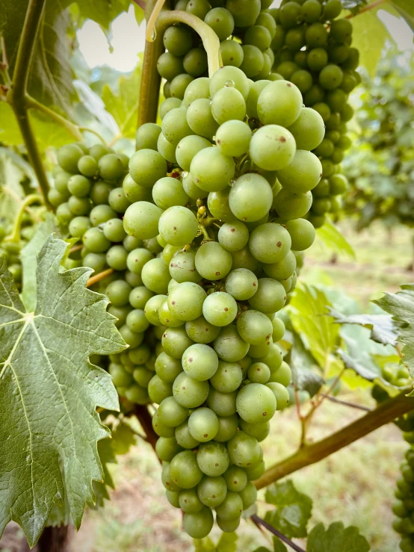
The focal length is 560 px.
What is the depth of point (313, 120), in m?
0.182
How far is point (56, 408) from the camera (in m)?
0.218
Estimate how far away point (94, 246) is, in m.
0.250
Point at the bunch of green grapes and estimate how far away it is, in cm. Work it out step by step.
Pixel: (220, 278)
Edges: (202, 536), (232, 66)
Size in pixels = √((232 - 202)² + (536 - 66)²) = 471 px
True size ≈ 16.5 cm
Distance from the camera = focal length · true size / size in pixels = 560 · 16.5 / 471 = 19.6 cm
